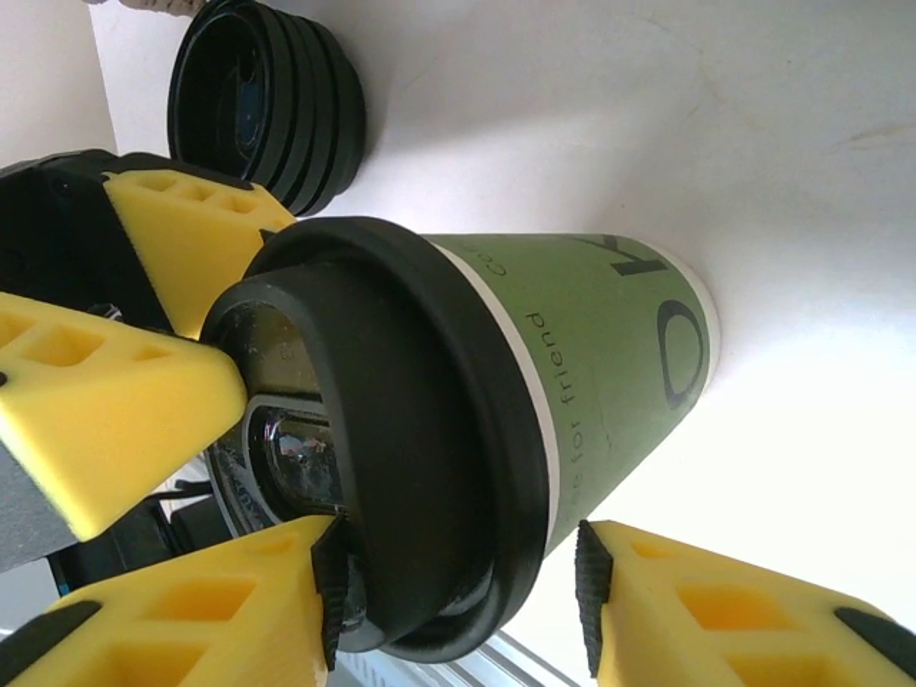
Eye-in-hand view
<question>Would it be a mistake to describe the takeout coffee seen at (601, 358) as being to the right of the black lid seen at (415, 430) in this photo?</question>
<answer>no</answer>
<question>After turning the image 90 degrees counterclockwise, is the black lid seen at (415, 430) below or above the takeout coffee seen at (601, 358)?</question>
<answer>below</answer>
